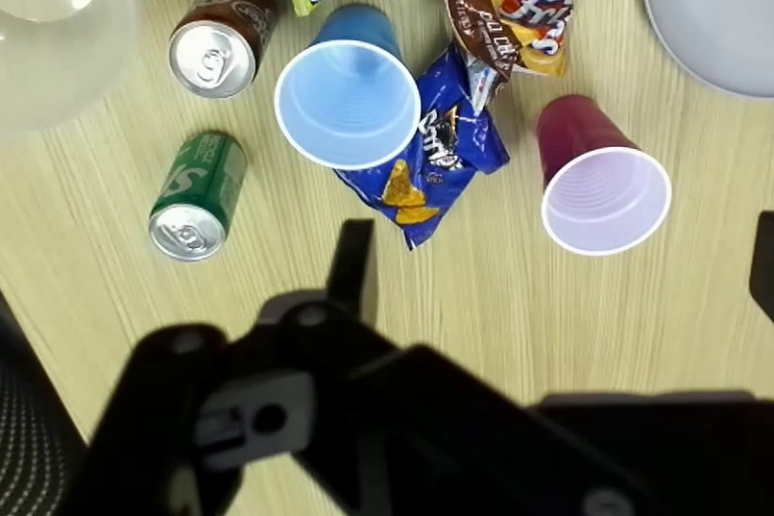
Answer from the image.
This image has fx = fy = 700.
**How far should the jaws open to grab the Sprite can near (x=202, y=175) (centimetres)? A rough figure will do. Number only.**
5

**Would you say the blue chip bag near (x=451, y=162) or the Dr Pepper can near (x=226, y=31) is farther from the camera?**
blue chip bag

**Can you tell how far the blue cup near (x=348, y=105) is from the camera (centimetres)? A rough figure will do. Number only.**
52

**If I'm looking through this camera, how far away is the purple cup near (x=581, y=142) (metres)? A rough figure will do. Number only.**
0.51

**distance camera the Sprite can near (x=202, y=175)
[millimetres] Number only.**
529

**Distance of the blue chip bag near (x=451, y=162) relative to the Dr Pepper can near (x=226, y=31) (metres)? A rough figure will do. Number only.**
0.20

